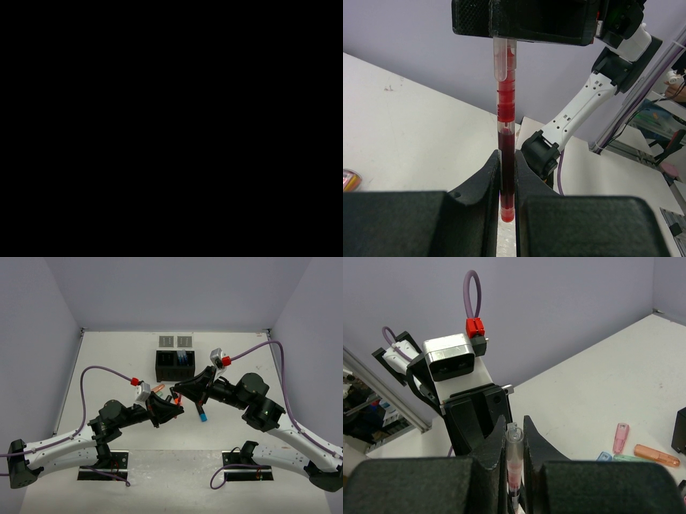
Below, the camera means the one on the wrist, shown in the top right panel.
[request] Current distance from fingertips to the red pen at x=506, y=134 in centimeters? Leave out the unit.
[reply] 3.9
